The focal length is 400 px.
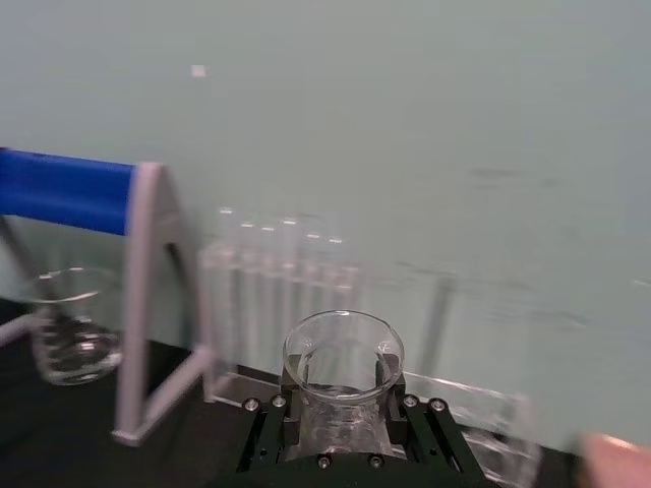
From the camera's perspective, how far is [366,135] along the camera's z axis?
0.384m

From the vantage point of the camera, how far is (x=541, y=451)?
42.2 cm

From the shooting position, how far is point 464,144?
35.9 centimetres

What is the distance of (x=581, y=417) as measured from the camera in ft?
1.337

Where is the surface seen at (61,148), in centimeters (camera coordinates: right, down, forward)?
(-34.0, -12.4, 51.5)

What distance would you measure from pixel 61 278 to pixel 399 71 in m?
0.469

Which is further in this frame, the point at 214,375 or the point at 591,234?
the point at 214,375

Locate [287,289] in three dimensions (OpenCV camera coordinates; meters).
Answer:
(-0.042, 0.053, 0.471)

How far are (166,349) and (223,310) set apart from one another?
6.41 inches

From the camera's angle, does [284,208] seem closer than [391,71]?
No

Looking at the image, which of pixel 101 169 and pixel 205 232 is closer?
pixel 101 169

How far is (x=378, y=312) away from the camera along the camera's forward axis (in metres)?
0.442

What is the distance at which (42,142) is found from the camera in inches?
20.54

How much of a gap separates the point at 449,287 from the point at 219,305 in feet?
0.808

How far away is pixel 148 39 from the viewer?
42.5 cm

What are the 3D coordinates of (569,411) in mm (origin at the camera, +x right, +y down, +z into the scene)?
(254, 173, 409)

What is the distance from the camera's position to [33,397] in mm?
451

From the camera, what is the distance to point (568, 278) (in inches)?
14.47

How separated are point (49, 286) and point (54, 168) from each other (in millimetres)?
170

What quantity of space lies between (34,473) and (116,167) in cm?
29.3

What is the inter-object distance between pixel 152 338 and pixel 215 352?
0.548ft
